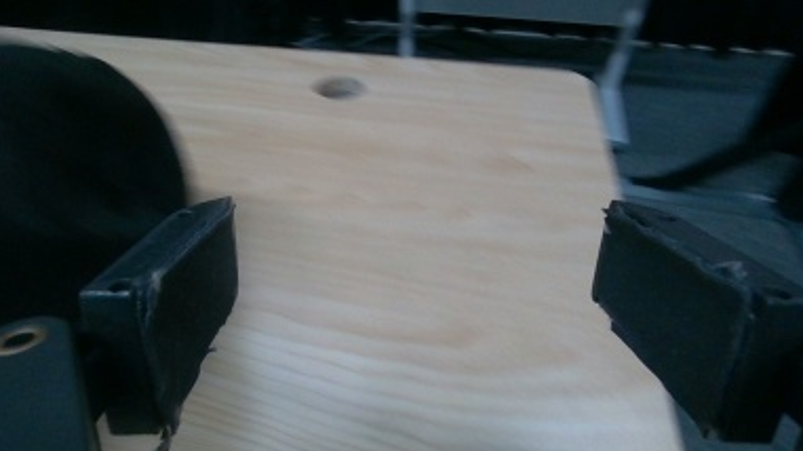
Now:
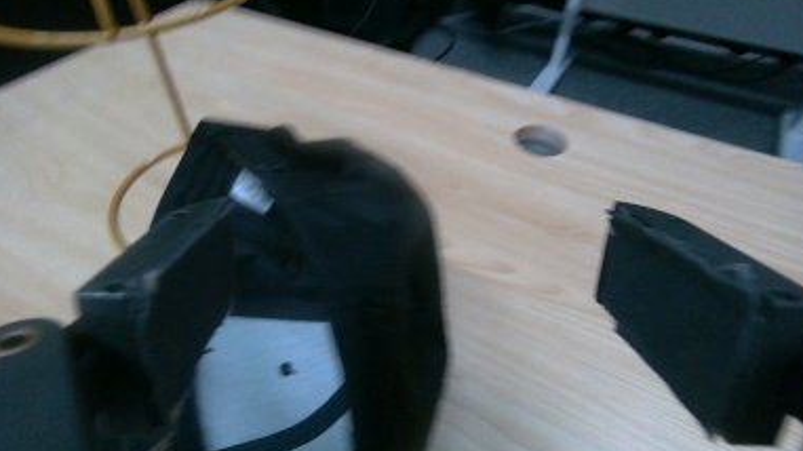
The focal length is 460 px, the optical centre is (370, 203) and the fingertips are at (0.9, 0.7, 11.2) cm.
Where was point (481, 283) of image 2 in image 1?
[280, 206]
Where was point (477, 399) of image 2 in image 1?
[275, 300]
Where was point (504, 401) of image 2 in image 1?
[302, 295]
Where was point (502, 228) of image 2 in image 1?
[301, 160]
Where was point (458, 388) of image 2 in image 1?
[257, 294]
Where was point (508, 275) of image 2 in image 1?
[307, 195]
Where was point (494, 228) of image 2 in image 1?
[293, 161]
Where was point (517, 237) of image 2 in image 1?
[316, 164]
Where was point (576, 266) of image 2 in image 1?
[371, 176]
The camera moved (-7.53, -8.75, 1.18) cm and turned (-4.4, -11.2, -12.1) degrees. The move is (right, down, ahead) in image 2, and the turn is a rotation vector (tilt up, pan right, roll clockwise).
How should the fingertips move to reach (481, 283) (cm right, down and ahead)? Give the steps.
Match in image 1: (280, 206)
Lens distortion: small
Corrected for the turn = (280, 206) rotated by (4.4, 11.2, 12.1) degrees = (375, 162)
Disparity in y = 162 - 283 = -121 px
Pixels from centre = 162 - 203 = -41 px
Depth = (focal length · move down - pixels from centre · move ahead) / disparity = (460 · (-8.75) - (-41) · 1.18) / (-121) = (-4025 - (-48.38)) / (-121) = -3976.62 / (-121) = 32.9 cm
Right of the camera = (x - centre x) · depth / focal length = (481 - 370) · 32.9 / 460 = 7.9 cm
Down from the camera = (y - centre y) · depth / focal length = (283 - 203) · 32.9 / 460 = 5.7 cm
From the fingertips = (right, down, depth) - fingertips = (7.9, 5.7, 32.9) - (0.9, 0.7, 11.2) = (7.0, 5.0, 21.7) cm
Between the fingers? no
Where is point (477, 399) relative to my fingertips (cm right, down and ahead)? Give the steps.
Match in image 1: (275, 300)
Lens distortion: small
Corrected for the turn = (275, 300) rotated by (4.4, 11.2, 12.1) degrees = (352, 250)
Disparity in y = 250 - 399 = -149 px
Pixels from centre = 250 - 203 = 47 px
Depth = (focal length · move down - pixels from centre · move ahead) / disparity = (460 · (-8.75) - 47 · 1.18) / (-149) = (-4025 - 55.46) / (-149) = -4080.46 / (-149) = 27.4 cm
Right of the camera = (x - centre x) · depth / focal length = (477 - 370) · 27.4 / 460 = 6.4 cm
Down from the camera = (y - centre y) · depth / focal length = (399 - 203) · 27.4 / 460 = 11.7 cm
From the fingertips = (right, down, depth) - fingertips = (6.4, 11.7, 27.4) - (0.9, 0.7, 11.2) = (5.5, 11.0, 16.2) cm
Between the fingers? no
